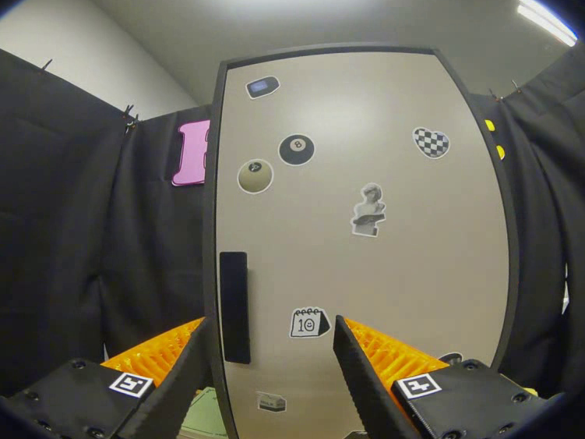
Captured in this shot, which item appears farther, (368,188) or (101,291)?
(101,291)

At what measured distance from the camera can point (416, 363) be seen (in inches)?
3.31

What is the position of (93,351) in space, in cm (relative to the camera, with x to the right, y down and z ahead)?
(-83.6, 64.7, 65.8)

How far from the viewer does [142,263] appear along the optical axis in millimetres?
740

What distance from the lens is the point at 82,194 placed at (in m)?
0.779

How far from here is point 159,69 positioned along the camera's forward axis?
1.740 meters

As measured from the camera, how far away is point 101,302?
2.374 feet

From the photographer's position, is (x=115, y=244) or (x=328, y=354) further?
(x=115, y=244)

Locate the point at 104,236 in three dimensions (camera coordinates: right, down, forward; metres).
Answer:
(-0.751, 0.080, 0.795)

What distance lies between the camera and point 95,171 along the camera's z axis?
2.678 ft

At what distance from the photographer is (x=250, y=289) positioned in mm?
270

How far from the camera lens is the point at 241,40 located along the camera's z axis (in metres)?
1.598

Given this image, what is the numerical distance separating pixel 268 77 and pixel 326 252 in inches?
11.63

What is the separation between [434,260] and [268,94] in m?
0.317

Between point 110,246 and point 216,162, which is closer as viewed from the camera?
point 216,162

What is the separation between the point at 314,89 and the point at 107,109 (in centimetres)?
121.1

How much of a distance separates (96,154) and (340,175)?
112.5cm

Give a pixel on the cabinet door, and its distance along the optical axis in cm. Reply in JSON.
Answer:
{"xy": [360, 244], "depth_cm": 25.3}
